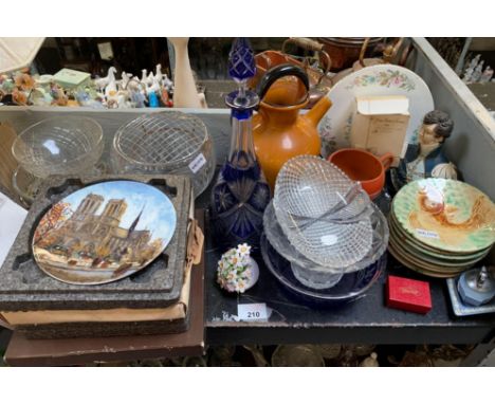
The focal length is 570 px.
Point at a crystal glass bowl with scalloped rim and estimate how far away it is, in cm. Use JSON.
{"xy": [317, 271], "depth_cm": 89.8}
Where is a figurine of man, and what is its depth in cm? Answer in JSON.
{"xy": [427, 152], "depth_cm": 108.7}
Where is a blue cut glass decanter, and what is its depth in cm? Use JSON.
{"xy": [241, 163], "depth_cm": 95.5}
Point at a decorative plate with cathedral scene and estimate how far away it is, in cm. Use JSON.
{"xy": [104, 232], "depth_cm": 88.1}
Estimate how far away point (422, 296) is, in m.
0.933
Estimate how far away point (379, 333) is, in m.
0.944
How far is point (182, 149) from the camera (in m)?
1.077
